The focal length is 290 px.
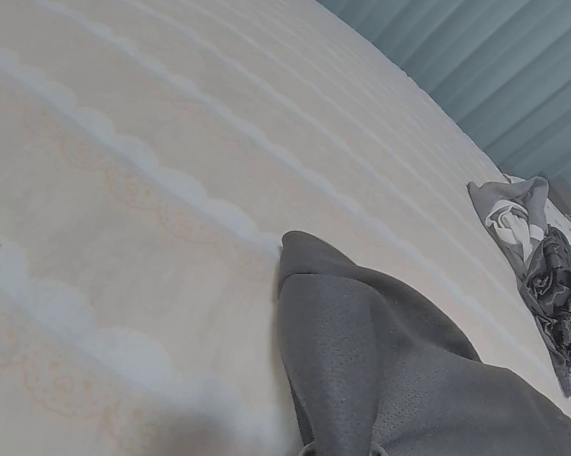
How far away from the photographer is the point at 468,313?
0.205m

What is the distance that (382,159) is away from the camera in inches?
11.49

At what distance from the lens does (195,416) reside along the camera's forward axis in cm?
7.9

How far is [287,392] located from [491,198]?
0.462 m

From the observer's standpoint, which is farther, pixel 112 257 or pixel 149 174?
pixel 149 174

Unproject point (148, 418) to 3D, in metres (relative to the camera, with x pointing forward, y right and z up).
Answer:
(0.073, -0.043, -0.053)

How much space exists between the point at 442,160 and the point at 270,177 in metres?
0.407

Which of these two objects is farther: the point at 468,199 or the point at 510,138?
the point at 510,138

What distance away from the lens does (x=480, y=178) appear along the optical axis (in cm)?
61.6

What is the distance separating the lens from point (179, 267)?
111mm

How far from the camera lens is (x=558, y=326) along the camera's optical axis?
0.293 m

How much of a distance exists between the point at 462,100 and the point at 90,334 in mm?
1647

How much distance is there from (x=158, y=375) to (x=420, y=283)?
174 mm

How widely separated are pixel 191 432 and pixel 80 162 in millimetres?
115

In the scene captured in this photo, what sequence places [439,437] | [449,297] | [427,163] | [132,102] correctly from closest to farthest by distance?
1. [439,437]
2. [132,102]
3. [449,297]
4. [427,163]

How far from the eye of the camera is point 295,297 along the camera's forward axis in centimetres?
11.0

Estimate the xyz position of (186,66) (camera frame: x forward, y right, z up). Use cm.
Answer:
(20.8, -7.4, 11.8)

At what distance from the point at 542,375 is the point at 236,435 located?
1.160 ft

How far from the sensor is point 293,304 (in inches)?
4.26

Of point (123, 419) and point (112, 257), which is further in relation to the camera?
point (112, 257)

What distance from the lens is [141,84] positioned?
0.170 meters

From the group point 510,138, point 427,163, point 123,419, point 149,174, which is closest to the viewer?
point 123,419

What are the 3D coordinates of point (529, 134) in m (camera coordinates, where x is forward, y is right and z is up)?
(1.222, 1.223, 0.563)
